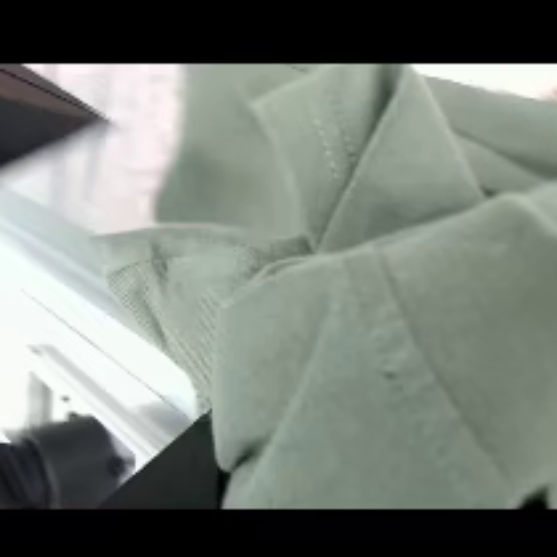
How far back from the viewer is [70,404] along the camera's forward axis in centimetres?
68.3

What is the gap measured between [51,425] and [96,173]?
0.27 meters

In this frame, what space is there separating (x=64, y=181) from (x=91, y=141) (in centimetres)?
7.6

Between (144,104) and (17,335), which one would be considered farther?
(17,335)

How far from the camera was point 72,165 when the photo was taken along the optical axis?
656 mm

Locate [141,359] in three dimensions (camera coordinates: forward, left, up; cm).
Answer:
(59.0, 13.5, -8.0)

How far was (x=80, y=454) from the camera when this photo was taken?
1.912 ft

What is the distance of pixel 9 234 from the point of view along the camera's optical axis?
0.79m

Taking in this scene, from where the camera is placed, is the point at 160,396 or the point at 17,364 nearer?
the point at 160,396

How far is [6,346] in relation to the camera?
0.83 m

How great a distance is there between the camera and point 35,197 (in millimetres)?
729

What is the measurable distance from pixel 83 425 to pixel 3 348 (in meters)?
0.29

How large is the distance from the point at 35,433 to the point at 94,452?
2.39 inches

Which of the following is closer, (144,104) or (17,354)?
(144,104)

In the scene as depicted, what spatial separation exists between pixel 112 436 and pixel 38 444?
77mm

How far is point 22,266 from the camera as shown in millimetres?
773

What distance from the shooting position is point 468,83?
13.41 inches

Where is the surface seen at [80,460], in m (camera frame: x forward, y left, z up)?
(0.578, 0.194, -0.179)

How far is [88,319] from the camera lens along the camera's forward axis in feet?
2.17

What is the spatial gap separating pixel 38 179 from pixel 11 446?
0.33 meters

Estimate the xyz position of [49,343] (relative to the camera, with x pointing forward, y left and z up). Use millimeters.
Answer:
(735, 285, -80)
